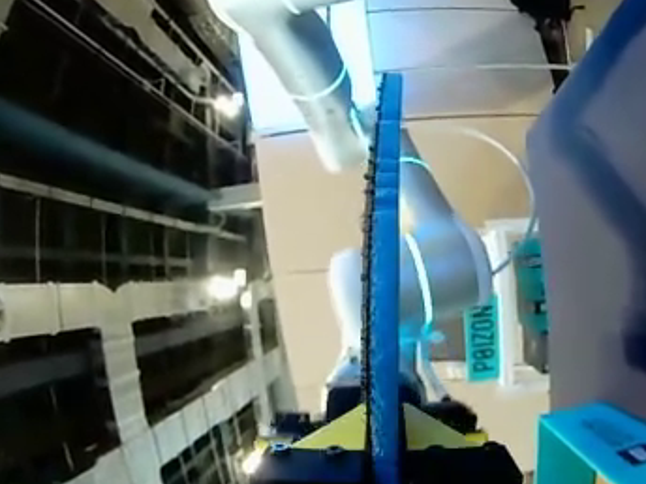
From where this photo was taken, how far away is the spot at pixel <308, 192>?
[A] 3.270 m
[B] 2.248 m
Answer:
B
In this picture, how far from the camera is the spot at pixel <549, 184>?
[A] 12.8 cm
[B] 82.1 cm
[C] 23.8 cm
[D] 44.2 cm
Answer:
B
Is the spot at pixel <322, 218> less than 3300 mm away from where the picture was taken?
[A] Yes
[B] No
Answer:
A
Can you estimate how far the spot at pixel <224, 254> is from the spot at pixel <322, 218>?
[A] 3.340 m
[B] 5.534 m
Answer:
B
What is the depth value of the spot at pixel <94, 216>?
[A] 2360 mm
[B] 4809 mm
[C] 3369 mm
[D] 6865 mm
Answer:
B
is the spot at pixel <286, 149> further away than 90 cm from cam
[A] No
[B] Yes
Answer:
B
